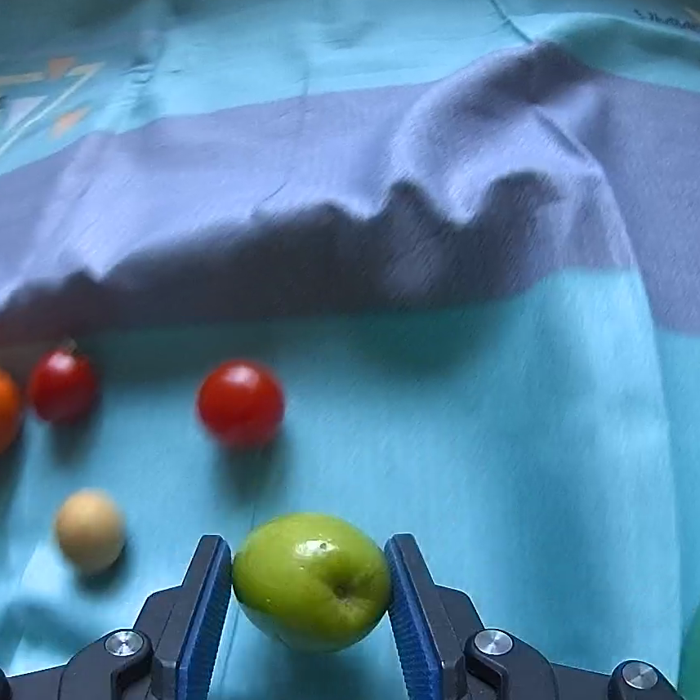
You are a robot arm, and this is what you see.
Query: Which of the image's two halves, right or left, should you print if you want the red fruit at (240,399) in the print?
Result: left
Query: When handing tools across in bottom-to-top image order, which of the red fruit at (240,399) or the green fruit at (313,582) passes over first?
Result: the green fruit
